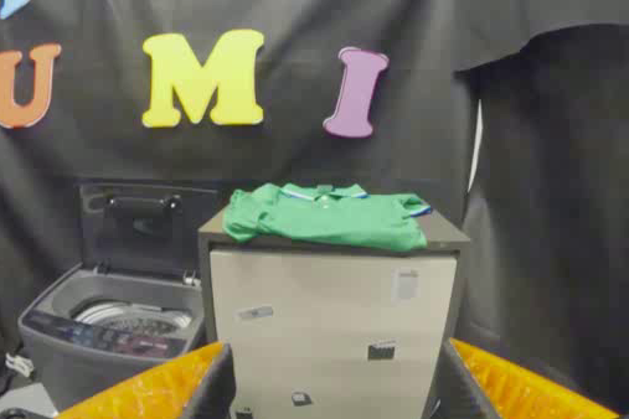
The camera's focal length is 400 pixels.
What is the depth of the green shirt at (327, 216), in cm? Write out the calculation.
Actual span ≈ 29.7 cm
Opposite edges: (223, 210), (420, 222)
Span in the image = √((420 − 223)² + (222 − 210)²) = 197 px
Distance from the camera = focal length × actual span ÷ span in the image = 400 × 29.7 ÷ 197 = 60.3 cm
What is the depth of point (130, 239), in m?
0.834
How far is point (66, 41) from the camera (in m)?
0.945
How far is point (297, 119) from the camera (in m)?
1.103
